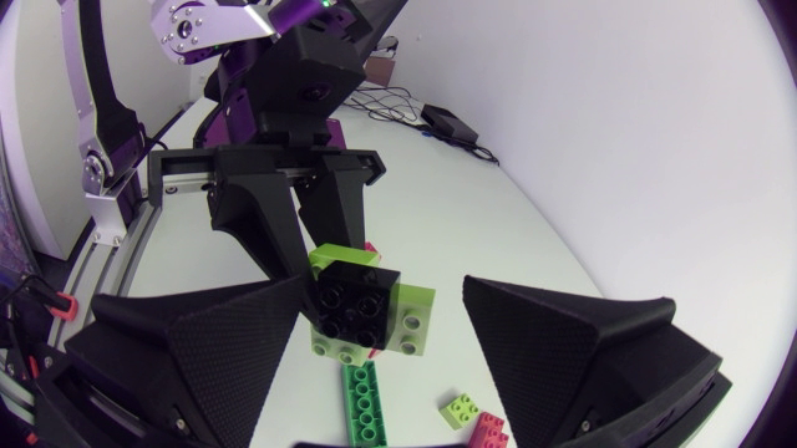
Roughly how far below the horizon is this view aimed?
about 36°
